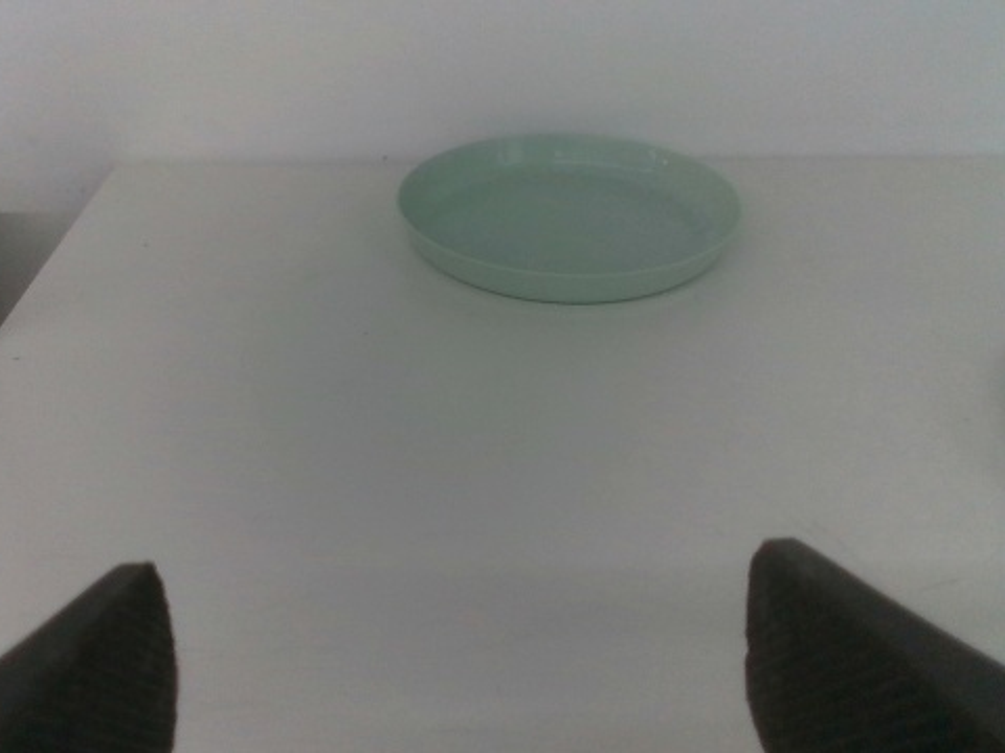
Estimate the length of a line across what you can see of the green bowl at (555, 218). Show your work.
Actual size ~ 18.2 cm
Edges: (405, 218), (738, 218)
Size in pixels = 738 - 405 = 333 px
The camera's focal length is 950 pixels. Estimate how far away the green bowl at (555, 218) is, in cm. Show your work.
Depth = focal length * actual size / size in pixels = 950 * 18.2 / 333 = 51.9 cm
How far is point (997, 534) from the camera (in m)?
0.326
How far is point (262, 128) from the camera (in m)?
0.615
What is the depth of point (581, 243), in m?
0.516
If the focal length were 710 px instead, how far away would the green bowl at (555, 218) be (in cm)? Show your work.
Depth = focal length * actual size / size in pixels = 710 * 18.2 / 333 = 38.8 cm
